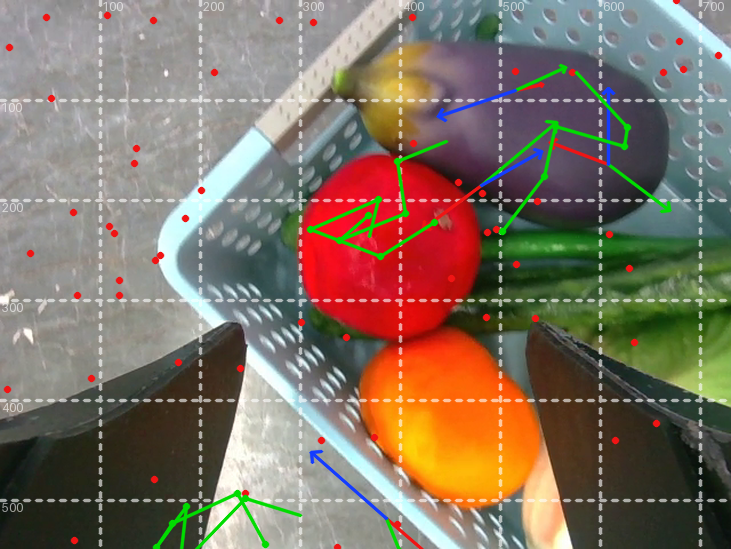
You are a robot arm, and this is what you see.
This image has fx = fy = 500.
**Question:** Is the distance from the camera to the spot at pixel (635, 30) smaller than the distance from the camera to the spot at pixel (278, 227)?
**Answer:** Yes

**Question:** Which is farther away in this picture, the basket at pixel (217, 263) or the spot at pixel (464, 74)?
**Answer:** The basket at pixel (217, 263)

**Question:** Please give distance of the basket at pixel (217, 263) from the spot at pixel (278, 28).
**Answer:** 15 cm

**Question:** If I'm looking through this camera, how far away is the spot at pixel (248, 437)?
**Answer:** 27 cm

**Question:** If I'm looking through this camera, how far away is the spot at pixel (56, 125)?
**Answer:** 29 cm

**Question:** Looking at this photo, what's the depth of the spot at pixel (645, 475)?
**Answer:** 8 cm

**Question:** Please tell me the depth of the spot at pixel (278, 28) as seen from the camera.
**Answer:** 28 cm

